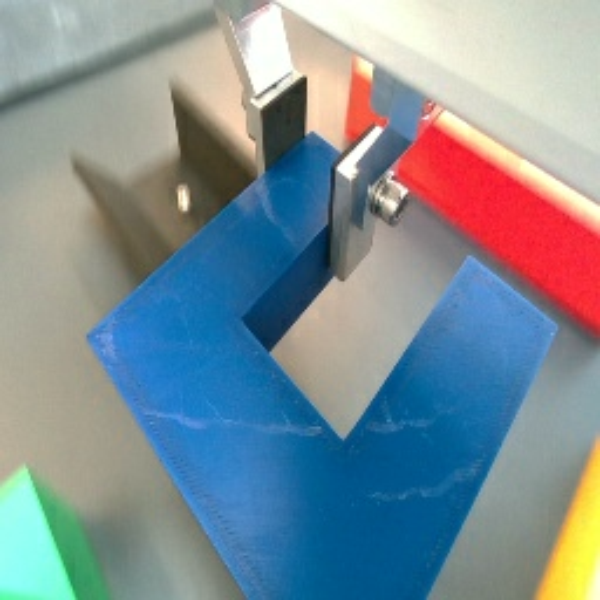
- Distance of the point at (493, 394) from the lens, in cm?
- About 9.7 centimetres from the camera.
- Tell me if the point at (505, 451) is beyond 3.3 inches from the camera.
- yes
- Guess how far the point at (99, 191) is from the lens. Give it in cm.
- Roughly 22.7 centimetres.
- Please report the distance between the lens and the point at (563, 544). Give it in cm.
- The depth is 17.9 centimetres.
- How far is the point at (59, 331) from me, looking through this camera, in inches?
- It's roughly 8.7 inches from the lens.
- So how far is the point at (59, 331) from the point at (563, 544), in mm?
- Approximately 290 millimetres.
